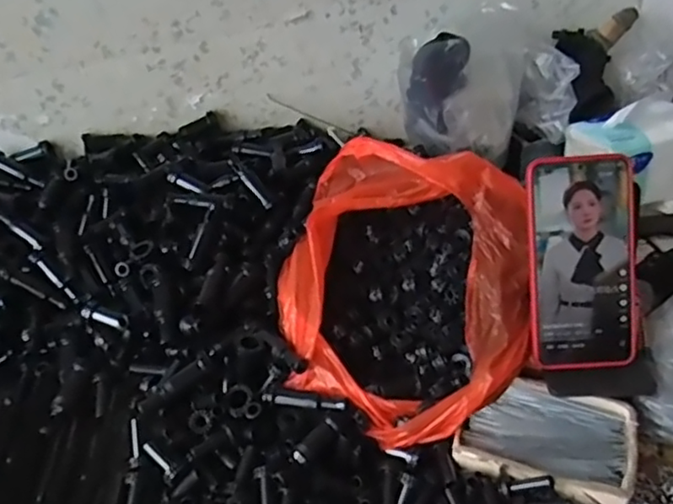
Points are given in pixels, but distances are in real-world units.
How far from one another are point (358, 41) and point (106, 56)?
282 mm

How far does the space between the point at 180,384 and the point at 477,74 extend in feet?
1.446

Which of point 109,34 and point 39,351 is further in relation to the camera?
point 109,34

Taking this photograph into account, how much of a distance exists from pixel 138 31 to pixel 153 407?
39.7cm

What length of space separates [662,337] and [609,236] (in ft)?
0.376

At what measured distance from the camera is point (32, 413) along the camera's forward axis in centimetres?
50.4

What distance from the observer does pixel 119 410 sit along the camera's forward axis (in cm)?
51.1

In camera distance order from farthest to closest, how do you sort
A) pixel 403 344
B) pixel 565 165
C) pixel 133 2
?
1. pixel 133 2
2. pixel 403 344
3. pixel 565 165

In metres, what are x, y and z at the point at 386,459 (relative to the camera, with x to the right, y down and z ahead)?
(0.039, 0.160, 0.485)

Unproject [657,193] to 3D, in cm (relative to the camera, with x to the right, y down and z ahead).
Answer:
(35.2, -6.4, 68.9)

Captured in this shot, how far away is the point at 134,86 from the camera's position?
2.276 ft

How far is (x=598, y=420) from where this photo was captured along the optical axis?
498mm

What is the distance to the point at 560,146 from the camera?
0.723 meters

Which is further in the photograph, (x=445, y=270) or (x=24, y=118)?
(x=24, y=118)

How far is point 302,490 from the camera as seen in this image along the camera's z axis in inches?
17.89

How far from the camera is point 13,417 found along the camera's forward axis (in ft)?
1.638

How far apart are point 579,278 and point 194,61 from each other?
468mm

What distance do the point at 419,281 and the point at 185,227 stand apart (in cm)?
23.2

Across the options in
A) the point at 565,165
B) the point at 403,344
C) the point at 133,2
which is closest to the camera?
the point at 565,165

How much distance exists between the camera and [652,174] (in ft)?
2.223

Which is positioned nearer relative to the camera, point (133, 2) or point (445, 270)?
point (445, 270)

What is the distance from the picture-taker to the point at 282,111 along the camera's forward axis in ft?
2.491

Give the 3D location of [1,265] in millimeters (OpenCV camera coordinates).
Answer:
(-328, 13, 616)
